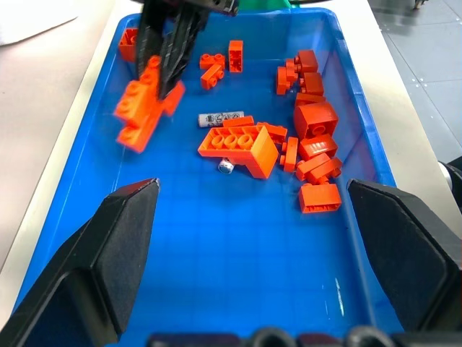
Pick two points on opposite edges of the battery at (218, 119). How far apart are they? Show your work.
Real size ≈ 3.9 cm
Edge pixels: (198, 121), (236, 118)
Apparent size = √((236 − 198)² + (121 − 118)²) = 38 px
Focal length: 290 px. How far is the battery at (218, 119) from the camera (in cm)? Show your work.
Depth = focal length × real size / apparent size = 290 × 3.9 / 38 = 29.8 cm
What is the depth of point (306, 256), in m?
0.220
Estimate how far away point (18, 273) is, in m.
0.235
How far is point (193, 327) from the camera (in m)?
0.201
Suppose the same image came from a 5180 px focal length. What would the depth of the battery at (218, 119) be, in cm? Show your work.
Depth = focal length × real size / apparent size = 5180 × 3.9 / 38 = 531.6 cm
